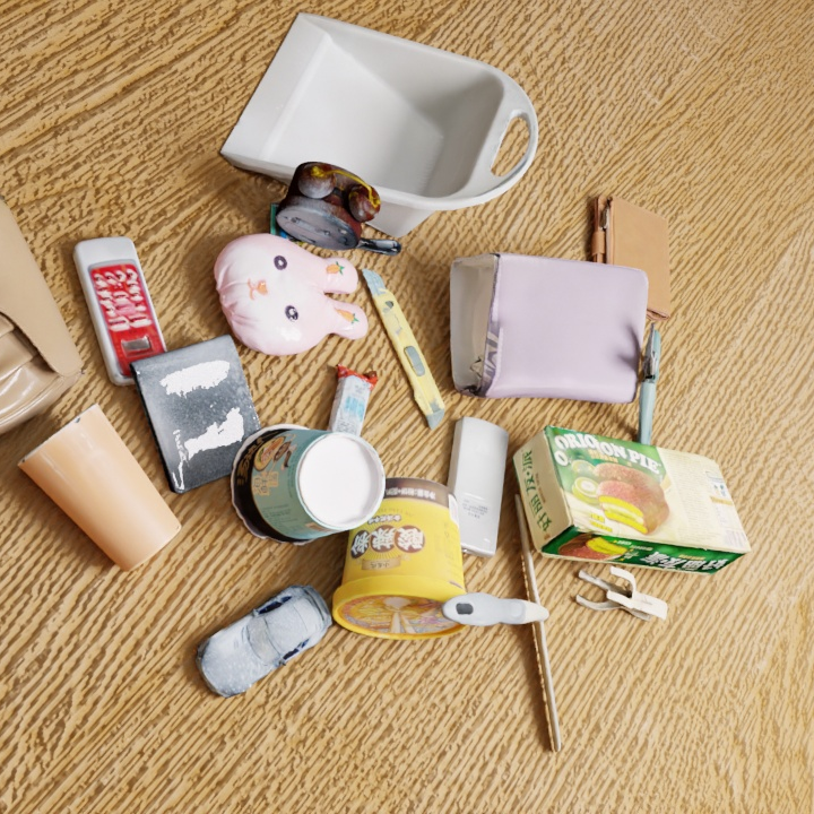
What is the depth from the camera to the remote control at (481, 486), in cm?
101.7
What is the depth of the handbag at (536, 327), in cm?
106.4
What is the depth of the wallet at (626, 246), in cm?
119.9
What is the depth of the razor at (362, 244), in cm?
103.2
